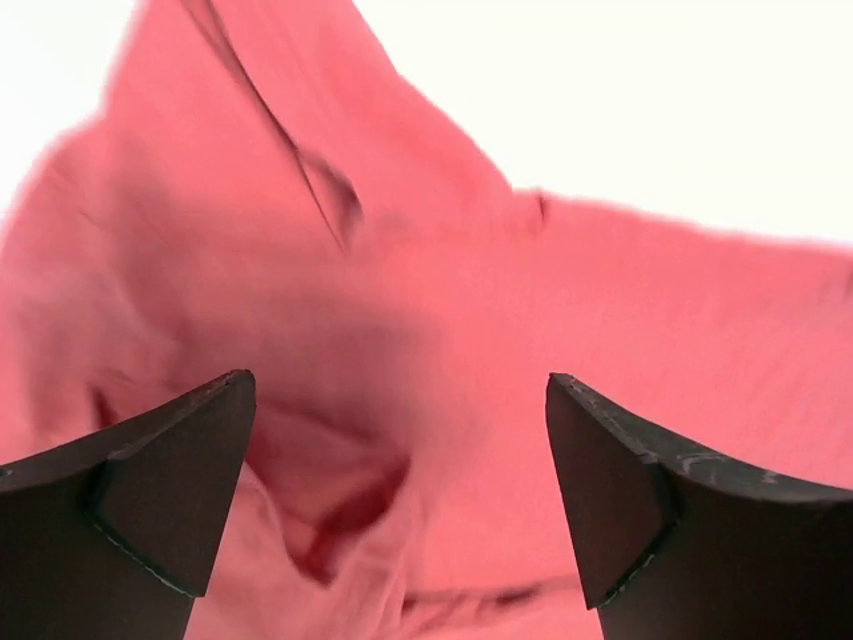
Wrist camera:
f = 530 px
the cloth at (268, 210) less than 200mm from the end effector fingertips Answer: Yes
